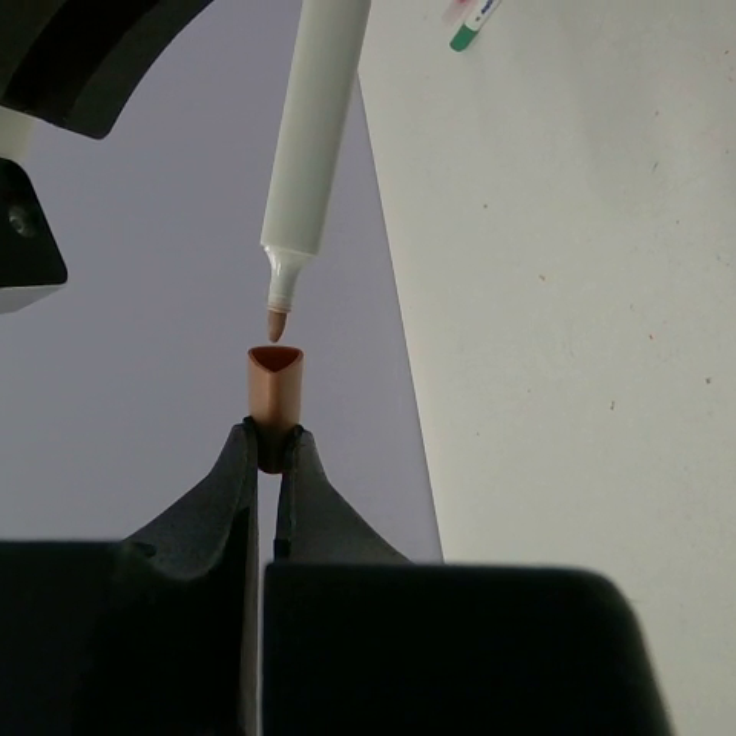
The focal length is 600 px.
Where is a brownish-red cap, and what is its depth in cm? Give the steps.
Location: (273, 364)
Endpoints: (249, 409), (299, 409)
Apparent size = 299 − 249 = 50 px
True size ≈ 1.2 cm
Distance from the camera = focal length × true size ÷ apparent size = 600 × 1.2 ÷ 50 = 14.4 cm
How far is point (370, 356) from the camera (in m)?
0.725
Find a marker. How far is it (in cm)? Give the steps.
Location: (331, 23)
Endpoints: (275, 161), (333, 173)
Apparent size = √((333 − 275)² + (173 − 161)²) = 59 px
True size ≈ 1.2 cm
Distance from the camera = focal length × true size ÷ apparent size = 600 × 1.2 ÷ 59 = 12.2 cm
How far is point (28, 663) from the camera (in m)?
0.030
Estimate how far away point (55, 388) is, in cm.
65.9
